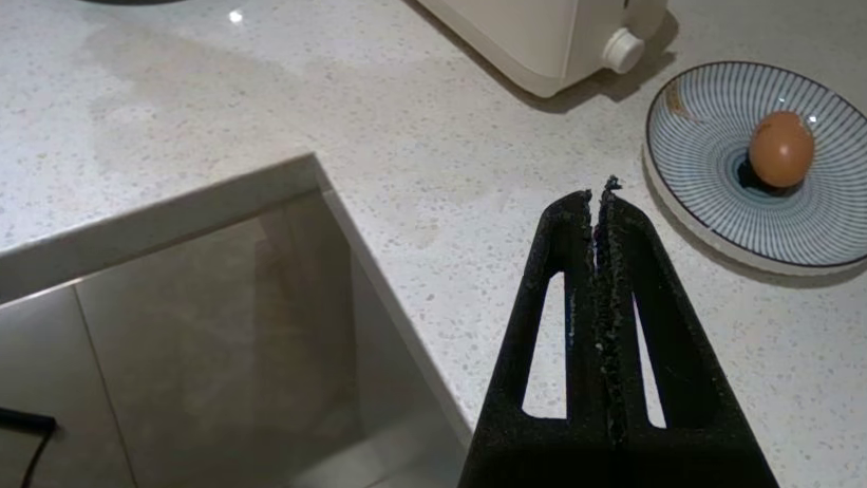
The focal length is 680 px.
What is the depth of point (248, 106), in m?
0.46
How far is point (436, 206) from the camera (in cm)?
43.5
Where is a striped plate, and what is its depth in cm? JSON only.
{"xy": [830, 219], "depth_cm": 46.4}
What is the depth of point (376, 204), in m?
0.43
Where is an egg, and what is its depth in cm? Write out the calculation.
Location: (783, 149)
Edges: (766, 188), (796, 114)
Apparent size = sqrt((796 - 766)^2 + (188 - 114)^2) = 80 px
True size: about 5.2 cm
Distance from the camera = focal length * true size / apparent size = 680 * 5.2 / 80 = 44.2 cm
